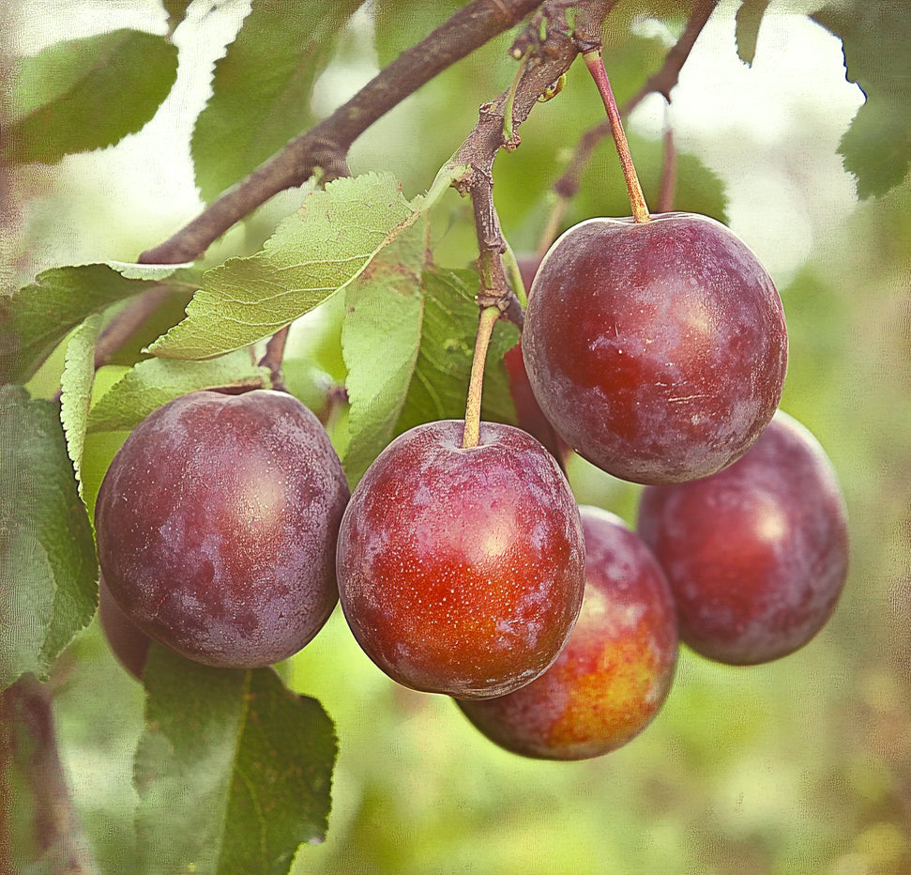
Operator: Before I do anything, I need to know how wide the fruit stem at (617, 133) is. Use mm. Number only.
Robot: 2
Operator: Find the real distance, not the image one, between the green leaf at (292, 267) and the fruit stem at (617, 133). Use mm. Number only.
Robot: 63
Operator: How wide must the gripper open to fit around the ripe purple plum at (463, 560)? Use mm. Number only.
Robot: 45
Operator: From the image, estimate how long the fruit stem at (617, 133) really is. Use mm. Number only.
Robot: 32
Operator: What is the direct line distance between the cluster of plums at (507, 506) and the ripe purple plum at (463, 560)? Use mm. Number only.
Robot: 12
